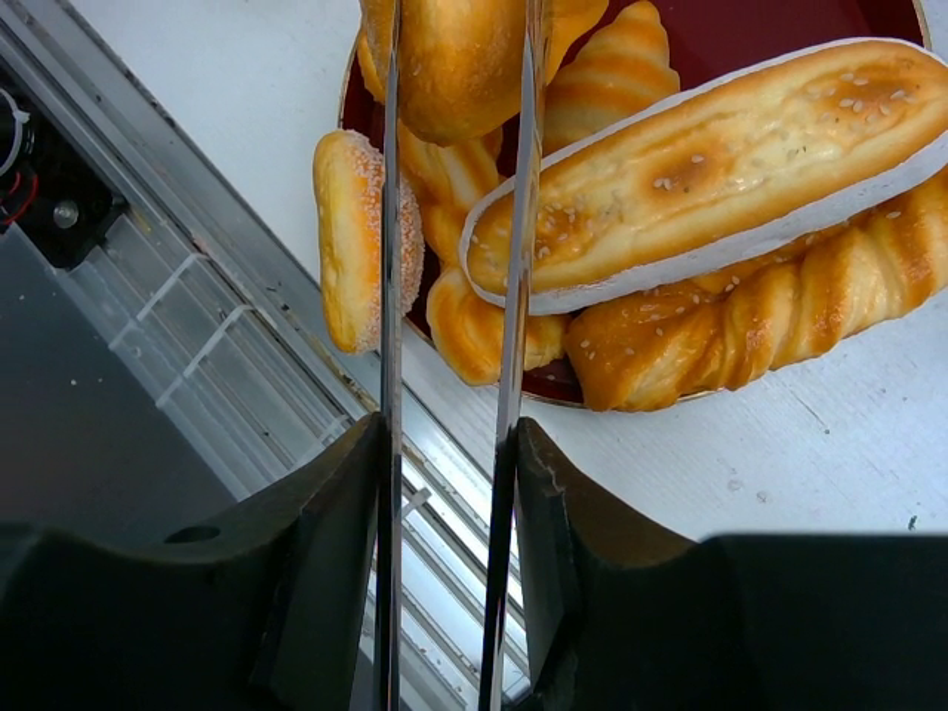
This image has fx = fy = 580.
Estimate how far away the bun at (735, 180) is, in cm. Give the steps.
Real span ≈ 7.1 cm
Opposite edges: (703, 87), (761, 254)
Apparent span = √((761 − 703)² + (254 − 87)²) = 177 px
Distance = focal length × real span ÷ apparent span = 580 × 7.1 ÷ 177 = 23.3 cm
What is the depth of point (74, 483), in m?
0.404
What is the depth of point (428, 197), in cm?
31.2
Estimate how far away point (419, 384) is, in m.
0.353
